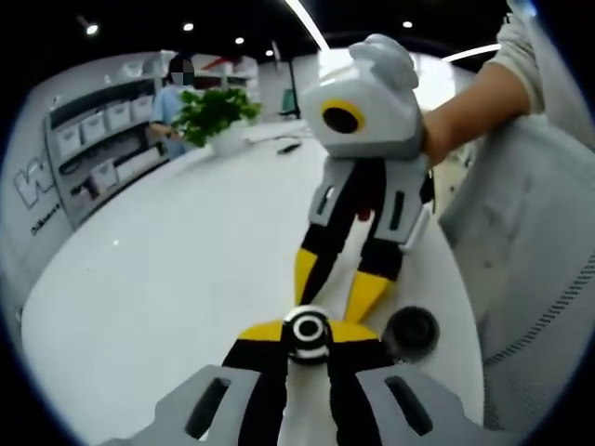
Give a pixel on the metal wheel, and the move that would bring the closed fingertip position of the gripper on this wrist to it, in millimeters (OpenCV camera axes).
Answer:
(307, 331), offset (0, 10, 3)

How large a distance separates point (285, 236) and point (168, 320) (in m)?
0.164

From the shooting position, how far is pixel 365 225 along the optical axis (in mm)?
235

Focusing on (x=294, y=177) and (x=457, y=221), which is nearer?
(x=457, y=221)

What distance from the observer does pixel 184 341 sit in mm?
128

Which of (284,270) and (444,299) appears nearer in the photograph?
(444,299)

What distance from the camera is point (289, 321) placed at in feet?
0.413

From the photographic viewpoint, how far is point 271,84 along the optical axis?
4.000 metres

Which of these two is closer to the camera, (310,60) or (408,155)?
(408,155)

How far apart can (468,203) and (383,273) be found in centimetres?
19.2

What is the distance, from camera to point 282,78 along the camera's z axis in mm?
3860

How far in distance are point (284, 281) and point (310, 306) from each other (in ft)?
0.163

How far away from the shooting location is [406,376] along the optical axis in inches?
1.80

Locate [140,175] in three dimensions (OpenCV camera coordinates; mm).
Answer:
(-2023, -666, 1797)

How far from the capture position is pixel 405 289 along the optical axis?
6.03 inches

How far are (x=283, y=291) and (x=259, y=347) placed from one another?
0.098 m

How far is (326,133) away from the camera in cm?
12.1

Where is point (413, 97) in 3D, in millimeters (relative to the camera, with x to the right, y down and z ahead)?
(72, -85, 92)
